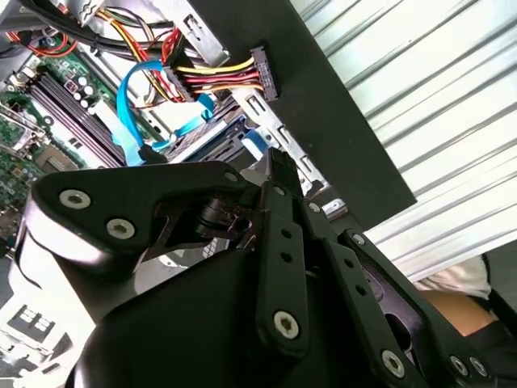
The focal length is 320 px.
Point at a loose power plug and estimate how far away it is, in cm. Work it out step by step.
Position in the image: (262, 72)
Edge pixels: (257, 47), (273, 100)
Size in pixels = sqrt((273 - 257)^2 + (100 - 47)^2) = 55 px
Actual size: about 2.4 cm
Depth = focal length * actual size / size in pixels = 320 * 2.4 / 55 = 14.0 cm
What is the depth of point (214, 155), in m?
0.20
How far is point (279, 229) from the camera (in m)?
0.09
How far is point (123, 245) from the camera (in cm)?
6.8
